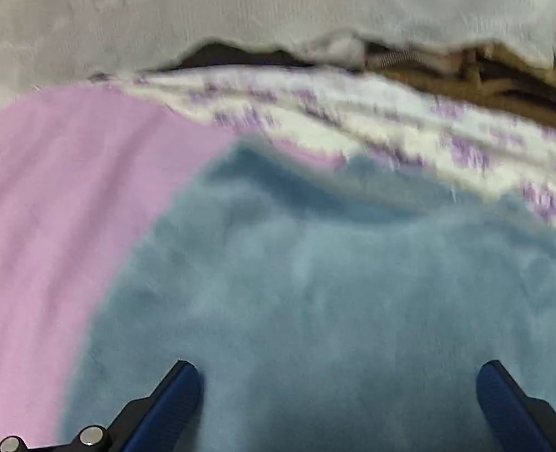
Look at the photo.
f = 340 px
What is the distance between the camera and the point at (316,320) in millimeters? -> 133 mm
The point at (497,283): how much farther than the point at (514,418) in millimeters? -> 71 mm
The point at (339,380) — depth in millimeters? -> 113 mm
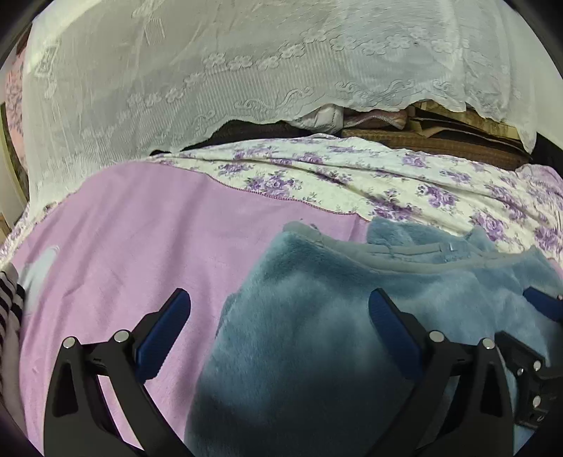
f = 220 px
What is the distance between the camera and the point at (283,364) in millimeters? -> 95 mm
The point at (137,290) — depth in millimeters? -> 172 mm
